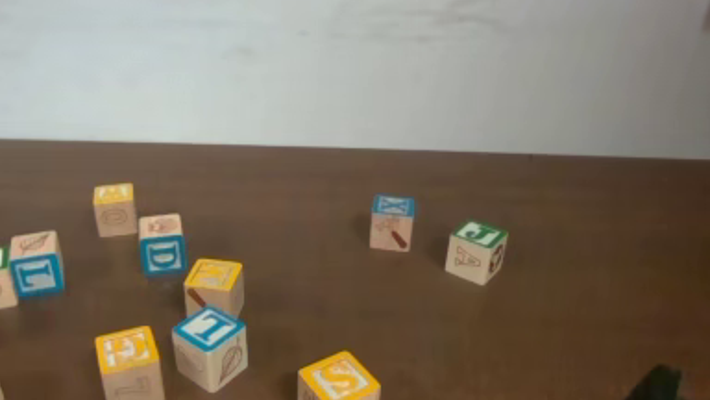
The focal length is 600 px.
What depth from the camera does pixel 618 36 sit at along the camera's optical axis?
1.997 feet

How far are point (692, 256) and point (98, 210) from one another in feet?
1.51

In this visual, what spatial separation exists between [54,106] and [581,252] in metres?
0.53

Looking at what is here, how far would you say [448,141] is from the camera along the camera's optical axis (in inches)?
25.62

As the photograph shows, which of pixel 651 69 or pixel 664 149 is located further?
pixel 664 149

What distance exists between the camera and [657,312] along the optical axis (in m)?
0.43

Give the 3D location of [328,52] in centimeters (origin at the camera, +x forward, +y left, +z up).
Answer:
(60.0, 2.8, 14.6)

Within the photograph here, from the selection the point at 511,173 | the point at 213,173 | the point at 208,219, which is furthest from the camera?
the point at 511,173

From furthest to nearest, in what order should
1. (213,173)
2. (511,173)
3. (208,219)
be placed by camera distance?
(511,173) → (213,173) → (208,219)

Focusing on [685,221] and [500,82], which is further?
[500,82]

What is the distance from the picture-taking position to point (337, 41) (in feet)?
1.95

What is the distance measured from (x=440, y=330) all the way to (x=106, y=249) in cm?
25.8

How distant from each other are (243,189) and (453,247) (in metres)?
0.21

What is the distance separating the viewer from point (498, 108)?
63.7cm

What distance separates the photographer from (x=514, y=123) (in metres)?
0.65

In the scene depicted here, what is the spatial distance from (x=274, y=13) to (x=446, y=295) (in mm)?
322

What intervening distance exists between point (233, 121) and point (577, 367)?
0.41 meters

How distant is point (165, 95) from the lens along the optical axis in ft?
2.00

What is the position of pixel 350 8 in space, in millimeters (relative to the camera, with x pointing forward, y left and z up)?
(581, 6, 183)

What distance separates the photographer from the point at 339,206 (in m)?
0.53

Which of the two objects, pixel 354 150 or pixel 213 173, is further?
pixel 354 150

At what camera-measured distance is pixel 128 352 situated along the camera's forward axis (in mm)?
306

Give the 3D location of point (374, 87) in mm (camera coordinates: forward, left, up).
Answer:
(620, -17, 113)
